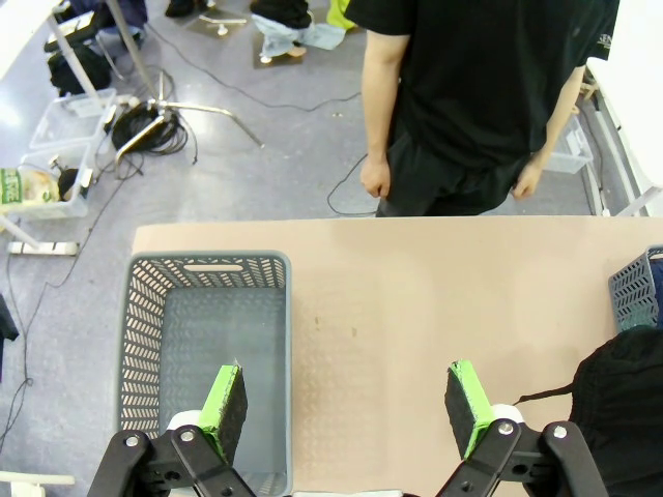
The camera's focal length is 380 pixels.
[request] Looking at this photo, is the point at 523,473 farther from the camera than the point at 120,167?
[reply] No
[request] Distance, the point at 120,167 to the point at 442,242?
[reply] About 169 cm
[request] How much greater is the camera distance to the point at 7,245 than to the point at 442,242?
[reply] About 87 cm
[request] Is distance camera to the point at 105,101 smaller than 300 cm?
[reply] Yes
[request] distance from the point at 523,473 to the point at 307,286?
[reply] About 50 cm
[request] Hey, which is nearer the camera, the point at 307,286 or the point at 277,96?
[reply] The point at 307,286
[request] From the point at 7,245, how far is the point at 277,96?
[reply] About 170 cm
